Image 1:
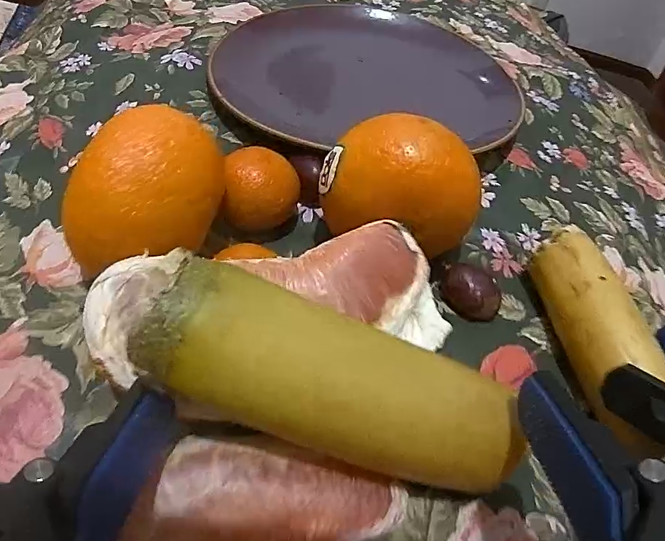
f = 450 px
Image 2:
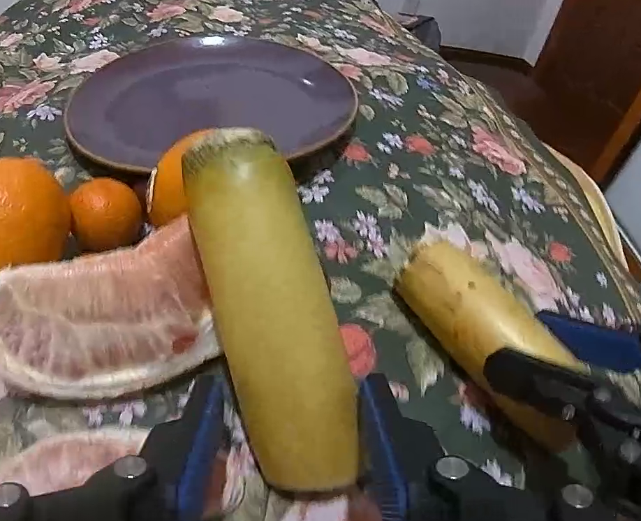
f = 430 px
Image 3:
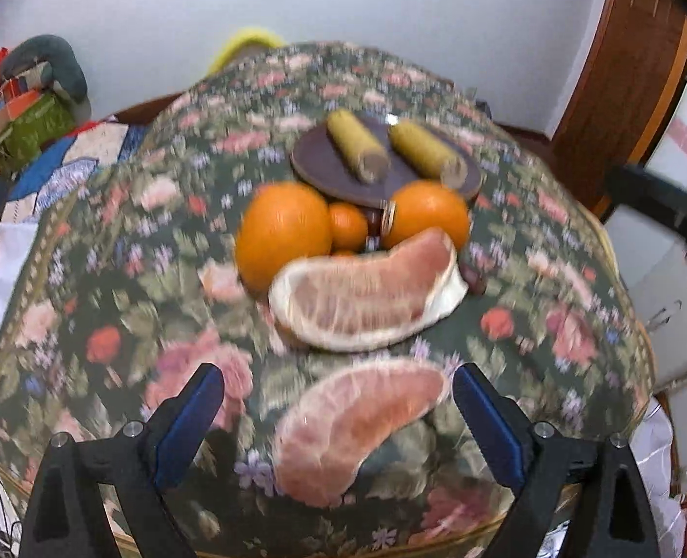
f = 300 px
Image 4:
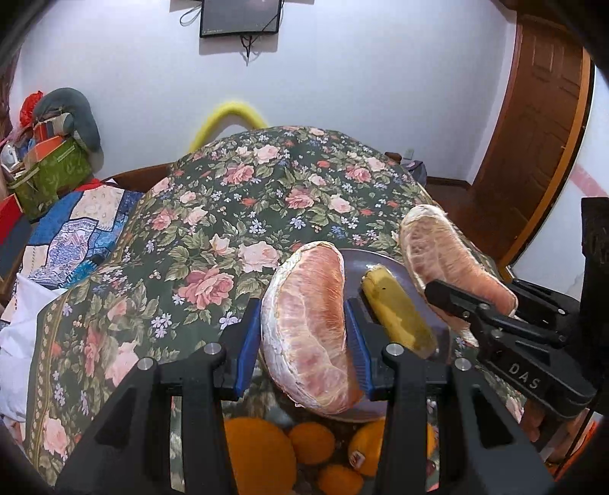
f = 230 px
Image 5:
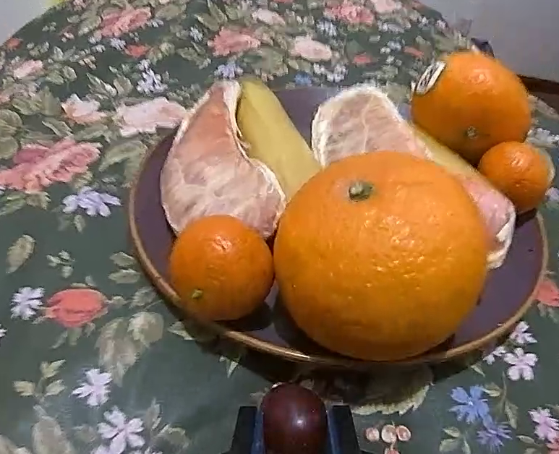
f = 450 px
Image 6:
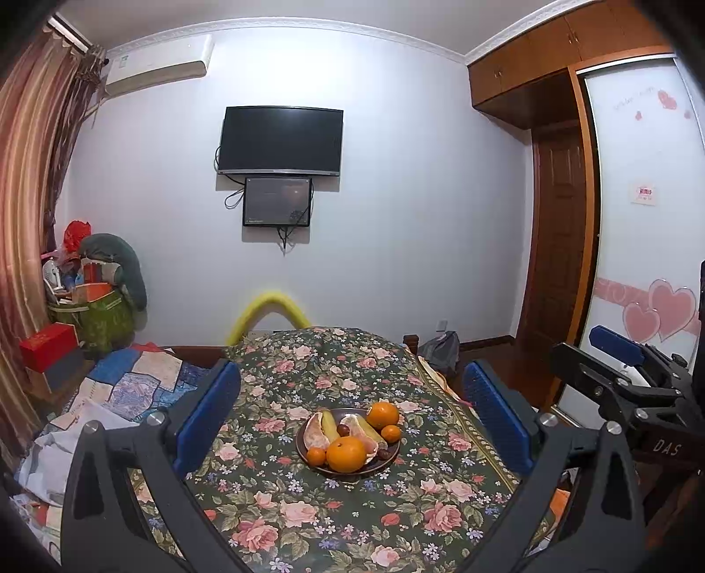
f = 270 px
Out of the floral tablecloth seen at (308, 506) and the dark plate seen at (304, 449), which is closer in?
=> floral tablecloth
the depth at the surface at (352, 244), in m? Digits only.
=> 1.716
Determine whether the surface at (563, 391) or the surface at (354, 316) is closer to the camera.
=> surface at (563, 391)
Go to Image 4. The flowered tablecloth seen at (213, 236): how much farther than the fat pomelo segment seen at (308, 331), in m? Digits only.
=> 0.200
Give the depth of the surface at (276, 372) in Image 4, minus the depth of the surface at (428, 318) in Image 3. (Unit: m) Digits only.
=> -0.081
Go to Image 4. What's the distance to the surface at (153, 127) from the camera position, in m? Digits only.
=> 1.017
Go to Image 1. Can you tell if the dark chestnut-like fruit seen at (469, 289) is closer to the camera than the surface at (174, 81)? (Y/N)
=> Y.
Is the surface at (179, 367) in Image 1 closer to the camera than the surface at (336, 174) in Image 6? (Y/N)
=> Y.
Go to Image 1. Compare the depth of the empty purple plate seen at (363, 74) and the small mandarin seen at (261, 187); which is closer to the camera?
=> small mandarin
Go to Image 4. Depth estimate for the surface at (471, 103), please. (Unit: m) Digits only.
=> 1.286
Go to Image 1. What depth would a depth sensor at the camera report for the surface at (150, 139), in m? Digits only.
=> 0.133
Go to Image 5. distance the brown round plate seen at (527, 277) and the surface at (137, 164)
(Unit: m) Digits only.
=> 0.193
